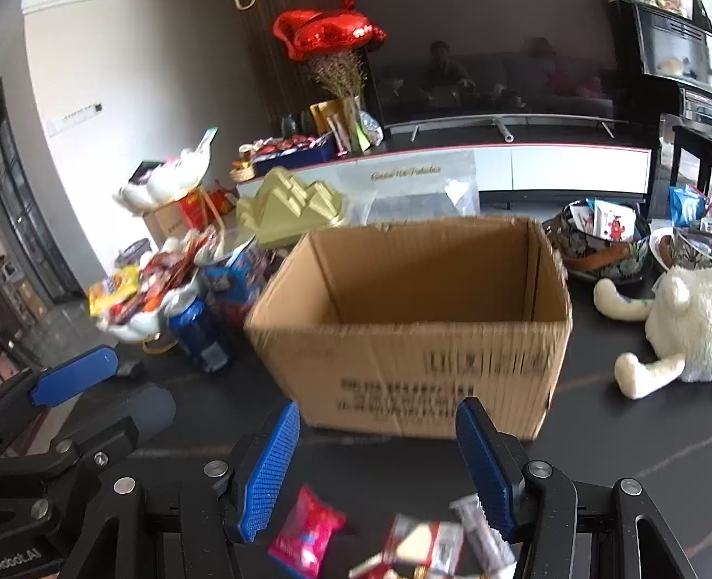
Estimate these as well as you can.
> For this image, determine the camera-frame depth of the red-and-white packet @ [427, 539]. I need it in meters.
Its depth is about 0.203 meters.
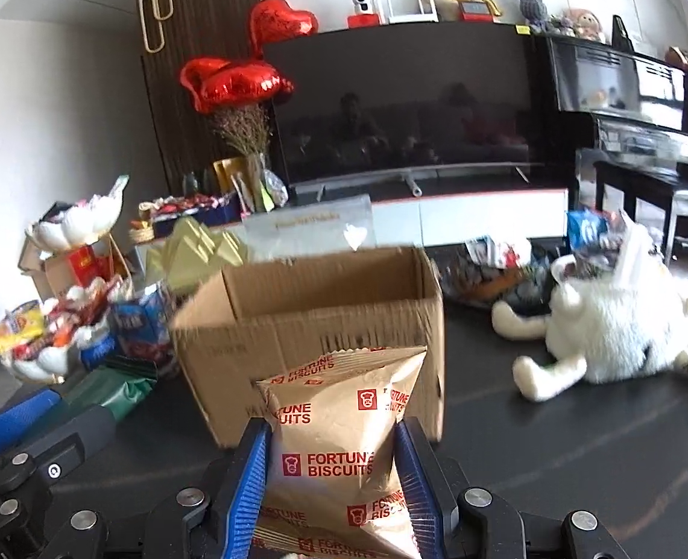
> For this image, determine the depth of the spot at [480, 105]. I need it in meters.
Its depth is about 1.516 meters.
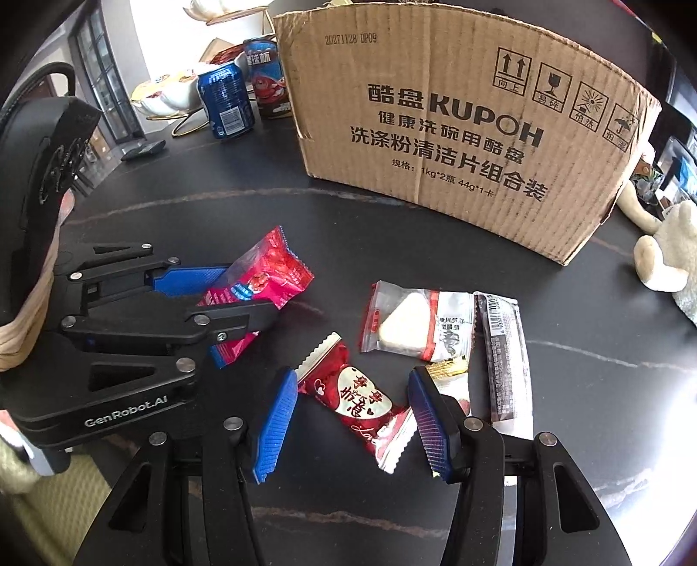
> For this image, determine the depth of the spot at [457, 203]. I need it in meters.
Its depth is about 0.170 meters.
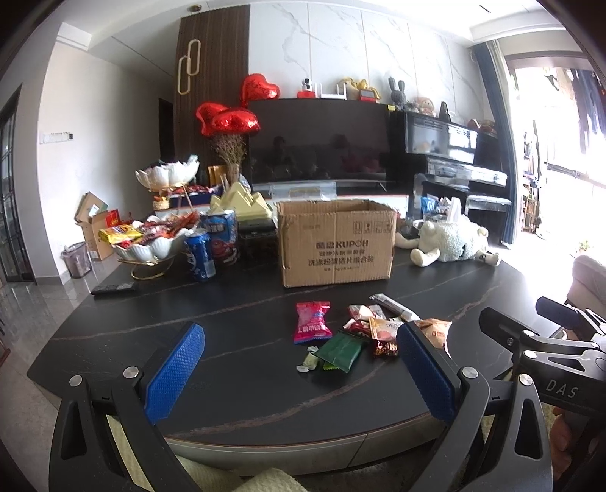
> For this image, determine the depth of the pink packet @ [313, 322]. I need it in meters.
Its depth is about 0.346 meters.
